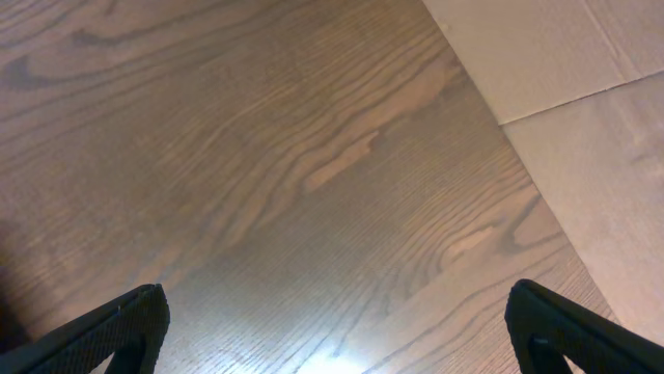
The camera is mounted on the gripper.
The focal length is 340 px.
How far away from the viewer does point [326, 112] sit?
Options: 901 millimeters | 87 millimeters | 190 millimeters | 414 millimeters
414 millimeters
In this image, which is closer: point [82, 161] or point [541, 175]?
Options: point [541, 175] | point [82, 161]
point [82, 161]
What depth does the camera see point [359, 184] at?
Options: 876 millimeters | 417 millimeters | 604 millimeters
417 millimeters
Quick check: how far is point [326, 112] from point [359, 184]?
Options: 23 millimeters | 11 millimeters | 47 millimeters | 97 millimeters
97 millimeters
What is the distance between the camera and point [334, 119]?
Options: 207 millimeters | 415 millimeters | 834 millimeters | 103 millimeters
415 millimeters
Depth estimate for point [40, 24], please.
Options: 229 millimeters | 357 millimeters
357 millimeters
